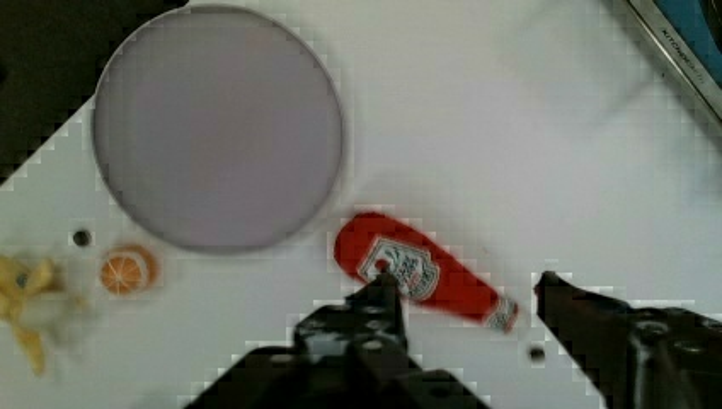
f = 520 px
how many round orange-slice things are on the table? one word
One
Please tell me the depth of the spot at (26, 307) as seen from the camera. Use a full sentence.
The spot at (26, 307) appears at a camera distance of 51.5 centimetres.
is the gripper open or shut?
The gripper is open, with its two fingers apart.
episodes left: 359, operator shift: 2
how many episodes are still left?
There are 359 episodes left.
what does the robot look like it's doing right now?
It looks like the gripper is going for the red item with the label, either to pick it up or put it down.
